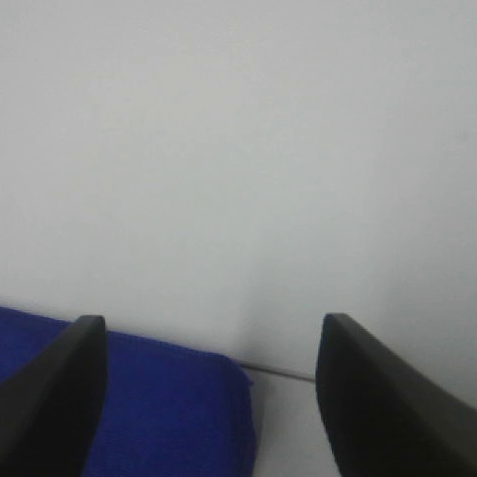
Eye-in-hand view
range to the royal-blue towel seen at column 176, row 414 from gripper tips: 0.08 m
